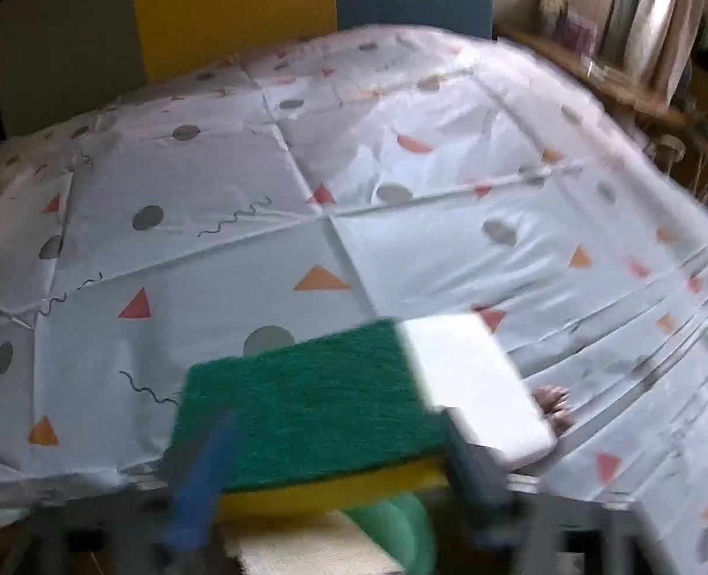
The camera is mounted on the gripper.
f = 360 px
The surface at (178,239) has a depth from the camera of 257mm.
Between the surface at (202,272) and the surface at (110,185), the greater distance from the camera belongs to the surface at (110,185).
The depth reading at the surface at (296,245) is 253mm.
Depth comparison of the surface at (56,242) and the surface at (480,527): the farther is the surface at (56,242).
